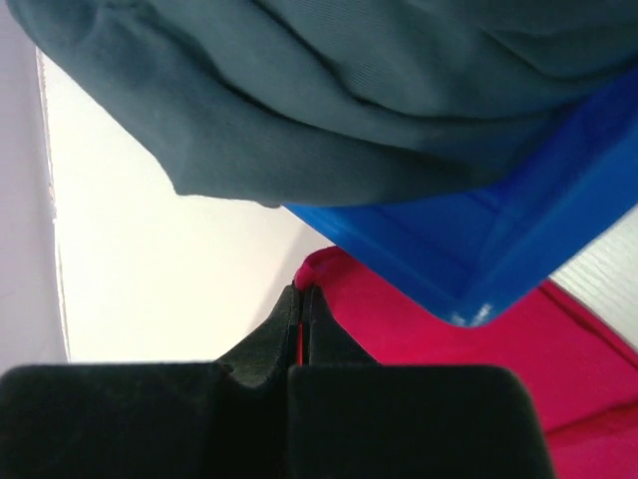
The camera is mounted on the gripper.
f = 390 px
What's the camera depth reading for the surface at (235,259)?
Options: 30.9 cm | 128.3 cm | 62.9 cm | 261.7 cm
30.9 cm
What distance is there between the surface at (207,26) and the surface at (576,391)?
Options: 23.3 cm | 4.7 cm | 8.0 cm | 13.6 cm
23.3 cm
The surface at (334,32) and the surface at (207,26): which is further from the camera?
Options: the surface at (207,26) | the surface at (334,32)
the surface at (207,26)
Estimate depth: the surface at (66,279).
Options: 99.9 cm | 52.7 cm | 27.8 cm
52.7 cm
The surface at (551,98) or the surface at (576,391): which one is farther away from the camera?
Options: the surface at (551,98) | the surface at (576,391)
the surface at (576,391)
